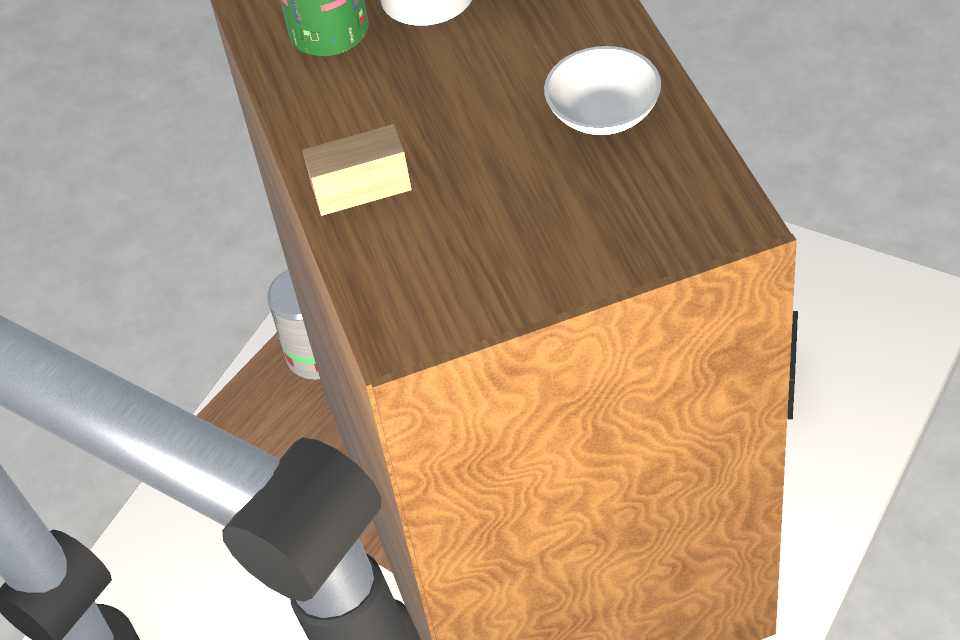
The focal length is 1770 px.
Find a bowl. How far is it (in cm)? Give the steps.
Location: (602, 89)
Edges: (544, 90), (659, 90)
Span in the image = 659 - 544 = 115 px
Real span ≈ 8.4 cm
Distance = focal length * real span / span in the image = 1770 * 8.4 / 115 = 129.3 cm
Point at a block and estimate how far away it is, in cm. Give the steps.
Location: (357, 169)
Edges: (311, 182), (404, 156)
Span in the image = sqrt((404 - 311)^2 + (182 - 156)^2) = 97 px
Real span ≈ 6.8 cm
Distance = focal length * real span / span in the image = 1770 * 6.8 / 97 = 124.1 cm
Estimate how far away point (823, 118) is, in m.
3.060
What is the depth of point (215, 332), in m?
2.901
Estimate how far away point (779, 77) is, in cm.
313.4
